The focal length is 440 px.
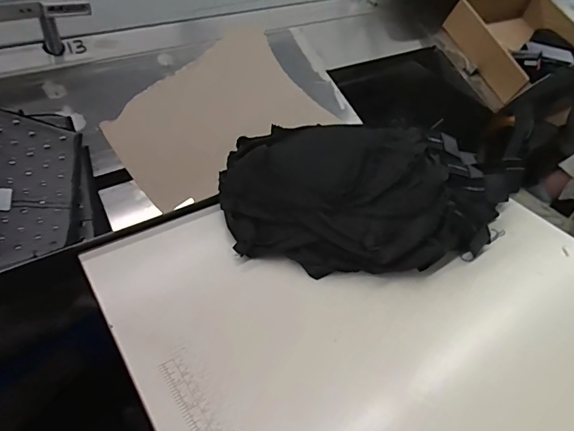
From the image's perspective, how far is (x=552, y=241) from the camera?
1.861 feet

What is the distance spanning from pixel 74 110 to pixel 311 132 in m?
0.383

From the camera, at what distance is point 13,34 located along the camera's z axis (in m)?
0.723

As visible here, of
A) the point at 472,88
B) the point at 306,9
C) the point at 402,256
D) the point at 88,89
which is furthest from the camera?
the point at 472,88

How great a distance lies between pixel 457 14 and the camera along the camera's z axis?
3.656 feet

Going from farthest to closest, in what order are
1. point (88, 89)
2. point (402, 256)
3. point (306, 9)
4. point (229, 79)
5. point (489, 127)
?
point (489, 127) → point (306, 9) → point (229, 79) → point (88, 89) → point (402, 256)

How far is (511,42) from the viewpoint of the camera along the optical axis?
1.291 m

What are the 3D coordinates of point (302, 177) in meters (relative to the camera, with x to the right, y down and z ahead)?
(0.018, -0.044, 0.519)

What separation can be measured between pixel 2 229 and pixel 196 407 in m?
0.333

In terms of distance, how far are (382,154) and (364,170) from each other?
0.029 metres

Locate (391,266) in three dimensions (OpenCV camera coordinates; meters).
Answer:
(0.115, 0.056, 0.487)

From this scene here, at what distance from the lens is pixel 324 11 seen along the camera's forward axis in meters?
1.034

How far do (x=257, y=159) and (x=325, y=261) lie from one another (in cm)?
14.9

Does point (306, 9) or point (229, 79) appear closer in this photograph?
point (229, 79)

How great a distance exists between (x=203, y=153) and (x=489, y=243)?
0.477 m

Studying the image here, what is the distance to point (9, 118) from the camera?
1.960 feet

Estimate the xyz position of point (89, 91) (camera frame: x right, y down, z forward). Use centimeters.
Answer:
(-32.7, -20.5, 73.2)

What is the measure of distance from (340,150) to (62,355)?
526 millimetres

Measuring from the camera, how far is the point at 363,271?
0.503 metres

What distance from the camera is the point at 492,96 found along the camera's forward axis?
3.543 feet

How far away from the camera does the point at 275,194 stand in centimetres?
51.5

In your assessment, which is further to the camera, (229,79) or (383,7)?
(383,7)

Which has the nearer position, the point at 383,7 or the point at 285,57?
the point at 285,57
